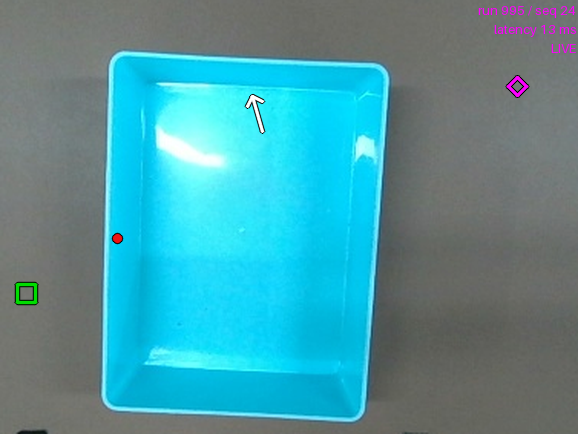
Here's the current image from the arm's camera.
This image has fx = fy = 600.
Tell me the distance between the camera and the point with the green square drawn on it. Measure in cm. Around 61.4 cm.
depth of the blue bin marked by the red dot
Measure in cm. Around 54.3 cm.
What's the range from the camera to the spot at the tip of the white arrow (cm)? Around 61.5 cm.
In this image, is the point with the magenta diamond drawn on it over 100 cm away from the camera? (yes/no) No.
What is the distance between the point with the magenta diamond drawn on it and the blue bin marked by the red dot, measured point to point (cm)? Around 43.0 cm.
